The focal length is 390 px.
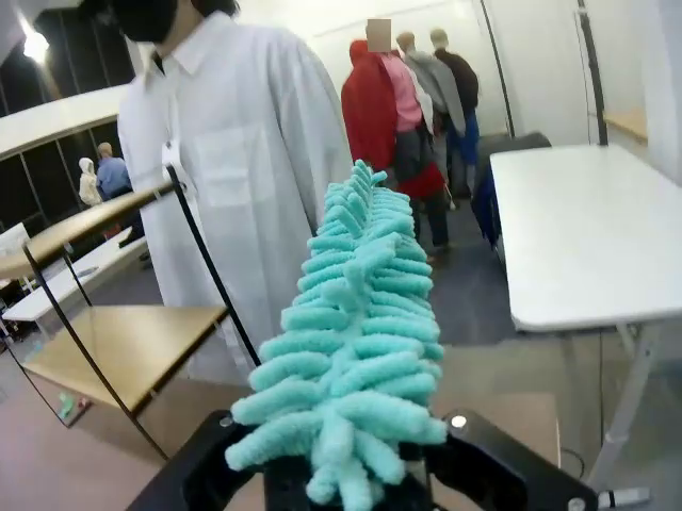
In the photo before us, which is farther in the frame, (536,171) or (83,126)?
(83,126)

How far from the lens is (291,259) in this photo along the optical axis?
68.0cm

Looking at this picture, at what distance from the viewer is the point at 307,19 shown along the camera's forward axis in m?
4.446

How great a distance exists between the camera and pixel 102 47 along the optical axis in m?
5.174

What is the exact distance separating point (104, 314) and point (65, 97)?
6693mm

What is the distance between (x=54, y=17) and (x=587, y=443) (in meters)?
8.132

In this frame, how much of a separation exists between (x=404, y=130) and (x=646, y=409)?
6.273ft

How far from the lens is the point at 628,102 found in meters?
2.543

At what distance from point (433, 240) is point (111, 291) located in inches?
121.36

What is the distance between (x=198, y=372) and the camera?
81.6 centimetres

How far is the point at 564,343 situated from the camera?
146.3 centimetres

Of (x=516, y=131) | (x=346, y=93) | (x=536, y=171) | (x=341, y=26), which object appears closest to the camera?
(x=536, y=171)

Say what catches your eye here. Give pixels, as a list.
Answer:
- duster (357,320)

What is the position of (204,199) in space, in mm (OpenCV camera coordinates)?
(-243, -119, 641)

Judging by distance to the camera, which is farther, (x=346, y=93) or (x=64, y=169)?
(x=64, y=169)

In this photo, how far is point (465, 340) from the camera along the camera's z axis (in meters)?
1.701

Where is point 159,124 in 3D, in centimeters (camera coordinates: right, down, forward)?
(-34.0, -26.6, 62.5)

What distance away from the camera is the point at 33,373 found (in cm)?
47.1
